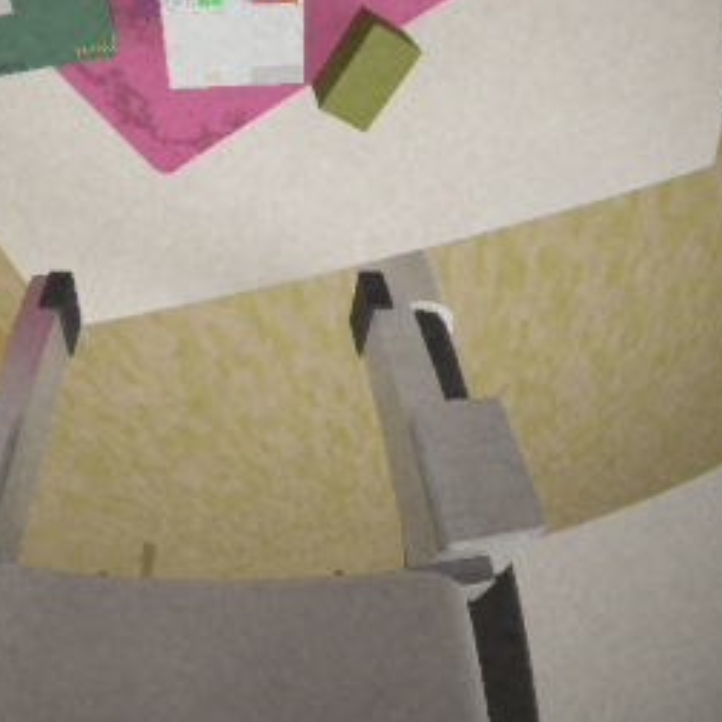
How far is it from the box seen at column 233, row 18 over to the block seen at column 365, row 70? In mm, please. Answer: 89 mm.
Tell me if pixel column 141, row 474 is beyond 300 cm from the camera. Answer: Nope.
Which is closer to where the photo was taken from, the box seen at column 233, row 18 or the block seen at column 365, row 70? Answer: The box.
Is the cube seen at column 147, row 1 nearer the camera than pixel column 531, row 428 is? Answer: Yep.
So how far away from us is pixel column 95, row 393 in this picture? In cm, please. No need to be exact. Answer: 179 cm.
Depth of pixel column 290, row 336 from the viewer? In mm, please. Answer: 1678 mm.
